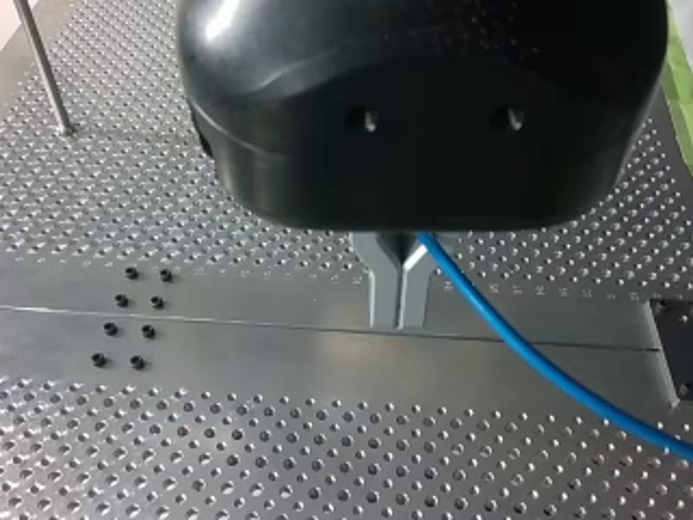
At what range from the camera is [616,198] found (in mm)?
653

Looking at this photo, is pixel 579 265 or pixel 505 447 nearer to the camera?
pixel 505 447

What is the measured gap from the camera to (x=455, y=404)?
496mm

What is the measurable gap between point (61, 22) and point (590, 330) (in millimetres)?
741

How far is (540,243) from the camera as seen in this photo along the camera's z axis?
0.61 metres

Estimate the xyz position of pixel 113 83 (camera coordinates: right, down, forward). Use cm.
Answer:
(-26.9, -20.4, 77.1)

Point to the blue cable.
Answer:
(555,380)

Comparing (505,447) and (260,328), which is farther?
(260,328)

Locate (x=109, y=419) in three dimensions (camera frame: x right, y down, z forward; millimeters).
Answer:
(-174, 117, 483)

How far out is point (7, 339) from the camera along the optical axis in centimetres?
52.9

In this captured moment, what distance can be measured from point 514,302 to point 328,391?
0.595ft

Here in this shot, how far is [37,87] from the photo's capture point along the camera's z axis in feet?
2.50

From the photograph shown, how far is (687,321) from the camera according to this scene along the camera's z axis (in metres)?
0.55

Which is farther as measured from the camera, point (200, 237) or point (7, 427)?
point (200, 237)

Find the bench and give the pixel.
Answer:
(208, 456)

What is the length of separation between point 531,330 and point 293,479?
23.1 centimetres

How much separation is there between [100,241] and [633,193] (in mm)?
514

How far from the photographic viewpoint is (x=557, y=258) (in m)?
0.60

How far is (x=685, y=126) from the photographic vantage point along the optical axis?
0.73 metres
